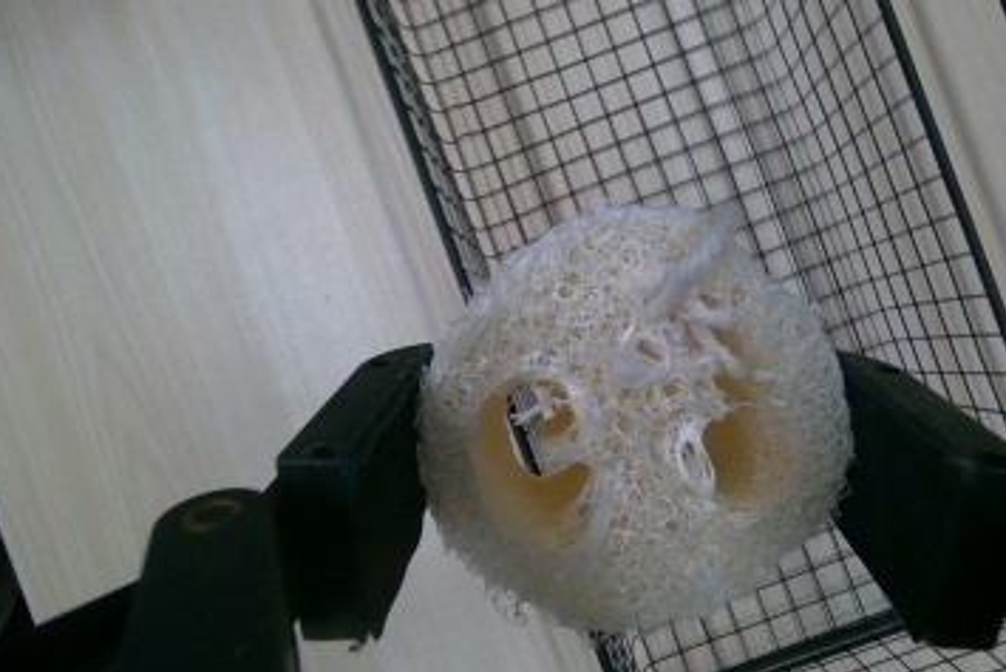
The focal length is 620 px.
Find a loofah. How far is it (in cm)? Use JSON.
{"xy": [633, 324], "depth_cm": 7.1}
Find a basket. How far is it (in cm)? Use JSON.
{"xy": [658, 103], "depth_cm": 26.0}
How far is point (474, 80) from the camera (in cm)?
26.3
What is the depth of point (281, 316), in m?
0.265
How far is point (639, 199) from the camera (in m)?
0.260
